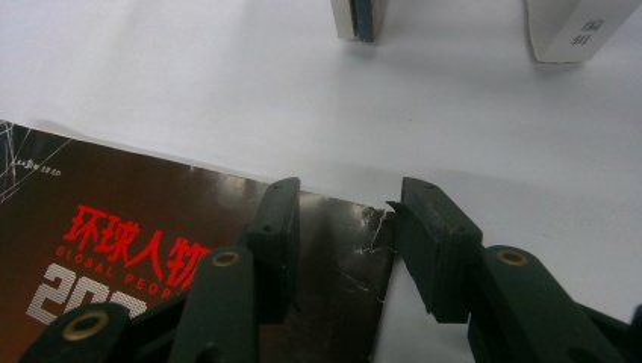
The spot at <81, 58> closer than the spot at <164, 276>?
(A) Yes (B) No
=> B
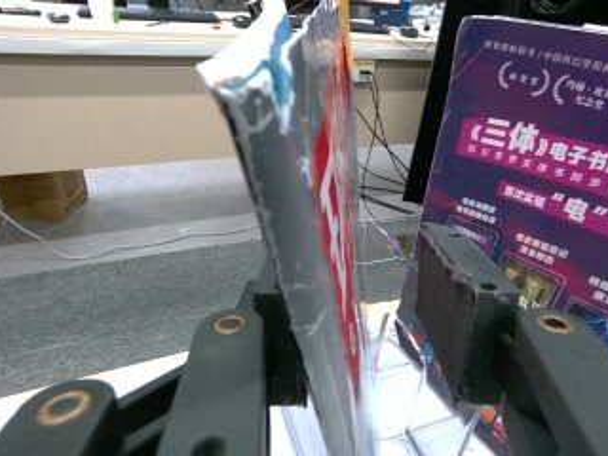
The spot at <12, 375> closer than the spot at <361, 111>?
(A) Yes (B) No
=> A
